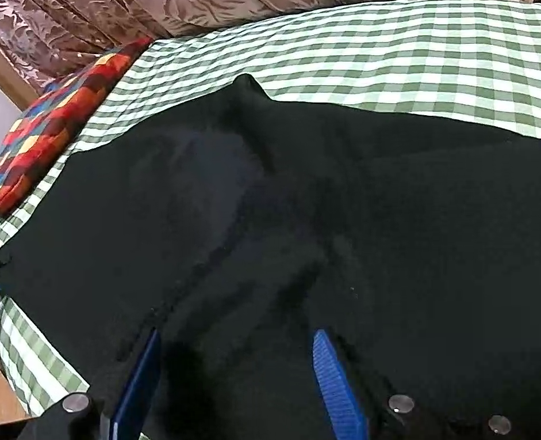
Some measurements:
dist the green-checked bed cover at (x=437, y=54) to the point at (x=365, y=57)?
69mm
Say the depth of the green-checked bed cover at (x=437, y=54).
258mm
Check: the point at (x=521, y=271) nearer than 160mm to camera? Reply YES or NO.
YES
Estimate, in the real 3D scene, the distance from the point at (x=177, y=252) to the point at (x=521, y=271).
179mm
